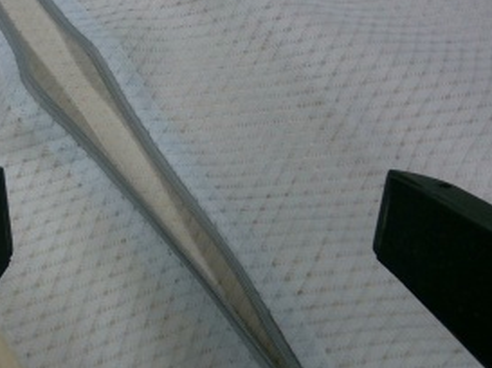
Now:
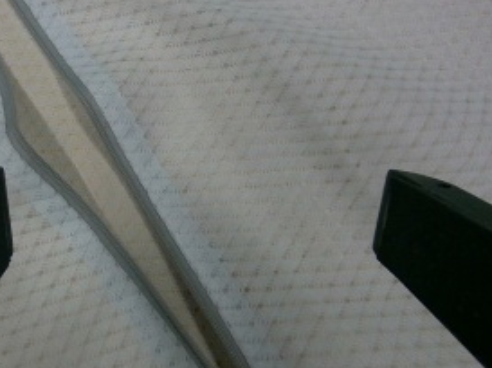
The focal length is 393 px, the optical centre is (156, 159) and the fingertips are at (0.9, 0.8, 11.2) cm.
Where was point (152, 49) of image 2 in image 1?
[148, 10]
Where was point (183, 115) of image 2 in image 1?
[179, 66]
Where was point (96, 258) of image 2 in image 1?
[104, 191]
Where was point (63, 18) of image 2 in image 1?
out of view
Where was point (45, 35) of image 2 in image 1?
[52, 1]
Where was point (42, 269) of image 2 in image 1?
[56, 202]
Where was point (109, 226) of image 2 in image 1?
[115, 164]
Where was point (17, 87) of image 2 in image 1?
[27, 48]
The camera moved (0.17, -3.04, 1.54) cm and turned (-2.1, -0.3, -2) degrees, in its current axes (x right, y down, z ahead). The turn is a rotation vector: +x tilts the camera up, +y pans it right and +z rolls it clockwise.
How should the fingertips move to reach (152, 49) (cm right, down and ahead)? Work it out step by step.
Match in image 1: (148, 10)
Lens distortion: small
With the camera's turn undone = (148, 10) rotated by (2.1, 0.3, 2) degrees = (155, -7)
Parallax in y = -7 - 49 = -56 px
Pixels from centre = -7 - 159 = -166 px
Depth = (focal length * move down - pixels from centre * move ahead) / parallax = (393 * (-3.04) - (-166) * 1.54) / (-56) = (-1194.72 - (-255.64)) / (-56) = -939.08 / (-56) = 16.8 cm
Right of the camera = (x - centre x) * depth / focal length = (152 - 156) * 16.8 / 393 = -0.2 cm
Down from the camera = (y - centre y) * depth / focal length = (49 - 159) * 16.8 / 393 = -4.7 cm
Offset = (right, down, depth) - fingertips = (-0.2, -4.7, 16.8) - (0.9, 0.8, 11.2) = (-1.1, -5.5, 5.6) cm
Between the fingers? no
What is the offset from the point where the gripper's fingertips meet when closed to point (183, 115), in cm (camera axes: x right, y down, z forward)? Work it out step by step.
Match in image 1: (179, 66)
Lens distortion: small
With the camera's turn undone = (179, 66) rotated by (2.1, 0.3, 2) degrees = (185, 52)
Parallax in y = 52 - 115 = -63 px
Pixels from centre = 52 - 159 = -107 px
Depth = (focal length * move down - pixels from centre * move ahead) / parallax = (393 * (-3.04) - (-107) * 1.54) / (-63) = (-1194.72 - (-164.78)) / (-63) = -1029.94 / (-63) = 16.3 cm
Right of the camera = (x - centre x) * depth / focal length = (183 - 156) * 16.3 / 393 = 1.1 cm
Down from the camera = (y - centre y) * depth / focal length = (115 - 159) * 16.3 / 393 = -1.8 cm
Offset = (right, down, depth) - fingertips = (1.1, -1.8, 16.3) - (0.9, 0.8, 11.2) = (0.2, -2.6, 5.1) cm
Between the fingers? no
